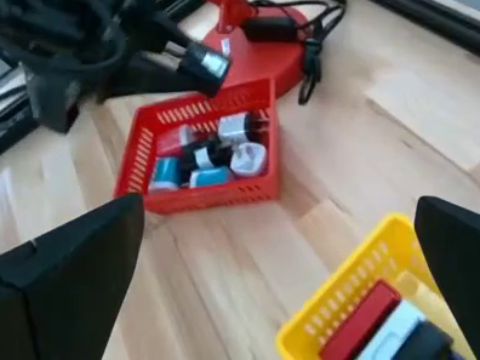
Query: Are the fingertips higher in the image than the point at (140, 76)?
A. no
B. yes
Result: A. no
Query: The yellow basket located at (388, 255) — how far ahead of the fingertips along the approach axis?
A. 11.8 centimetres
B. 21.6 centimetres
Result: A. 11.8 centimetres
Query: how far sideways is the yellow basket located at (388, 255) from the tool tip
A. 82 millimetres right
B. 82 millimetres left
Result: A. 82 millimetres right
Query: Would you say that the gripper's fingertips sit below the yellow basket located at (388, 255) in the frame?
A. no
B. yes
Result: A. no
